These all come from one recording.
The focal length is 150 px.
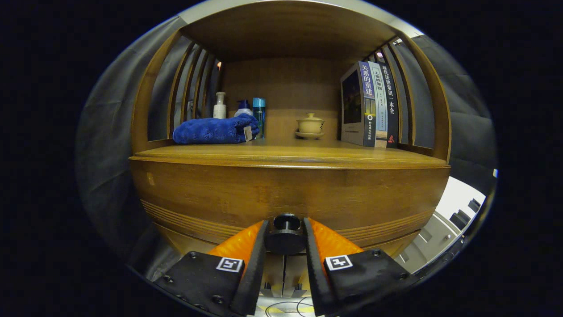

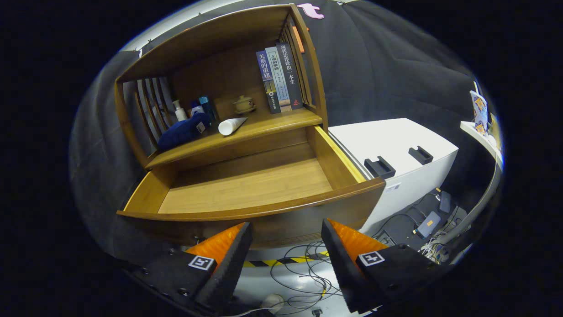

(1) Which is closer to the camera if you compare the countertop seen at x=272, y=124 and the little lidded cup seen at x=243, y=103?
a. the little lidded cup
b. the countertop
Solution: b.
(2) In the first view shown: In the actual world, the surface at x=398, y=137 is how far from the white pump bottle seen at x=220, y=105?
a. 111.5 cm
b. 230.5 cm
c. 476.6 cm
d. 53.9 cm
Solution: d.
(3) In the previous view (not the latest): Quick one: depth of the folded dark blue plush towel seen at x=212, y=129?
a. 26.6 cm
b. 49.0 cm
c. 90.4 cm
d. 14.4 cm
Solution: a.
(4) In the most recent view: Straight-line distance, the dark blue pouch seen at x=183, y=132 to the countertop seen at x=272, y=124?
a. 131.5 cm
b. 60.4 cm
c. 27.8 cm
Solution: c.
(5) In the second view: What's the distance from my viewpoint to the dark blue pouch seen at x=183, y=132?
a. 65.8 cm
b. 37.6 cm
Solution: b.
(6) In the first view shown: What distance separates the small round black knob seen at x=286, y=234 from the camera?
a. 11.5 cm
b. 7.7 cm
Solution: a.
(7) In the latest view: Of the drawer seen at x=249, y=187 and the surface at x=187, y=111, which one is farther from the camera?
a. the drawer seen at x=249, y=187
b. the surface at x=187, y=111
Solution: b.
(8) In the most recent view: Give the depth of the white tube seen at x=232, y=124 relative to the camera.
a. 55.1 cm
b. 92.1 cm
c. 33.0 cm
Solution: c.
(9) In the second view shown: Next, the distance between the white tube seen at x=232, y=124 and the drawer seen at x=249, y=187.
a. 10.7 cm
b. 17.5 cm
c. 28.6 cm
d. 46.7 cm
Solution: b.
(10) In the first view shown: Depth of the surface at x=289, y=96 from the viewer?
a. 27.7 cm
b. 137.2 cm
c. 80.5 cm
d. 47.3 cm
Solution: d.
